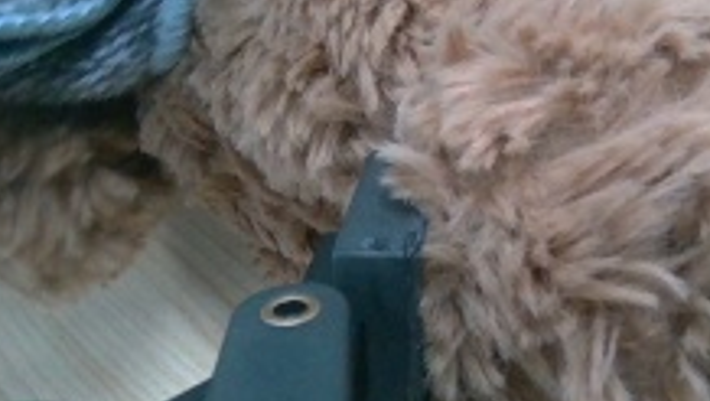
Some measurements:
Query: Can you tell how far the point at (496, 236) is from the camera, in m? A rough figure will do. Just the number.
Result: 0.07
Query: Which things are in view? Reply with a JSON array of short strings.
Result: ["brown furry plush", "blue-grey knitted fabric", "dark gripper part", "light wood-like surface"]
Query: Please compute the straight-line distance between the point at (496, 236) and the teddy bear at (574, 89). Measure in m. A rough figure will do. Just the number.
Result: 0.02
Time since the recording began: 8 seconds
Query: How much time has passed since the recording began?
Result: 8 seconds have passed since the recording began.
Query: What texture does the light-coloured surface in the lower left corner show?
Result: It has a streaky, wood-like grain.
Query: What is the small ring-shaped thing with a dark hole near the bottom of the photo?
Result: A metal eyelet or fastener
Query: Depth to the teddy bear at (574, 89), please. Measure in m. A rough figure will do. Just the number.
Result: 0.07
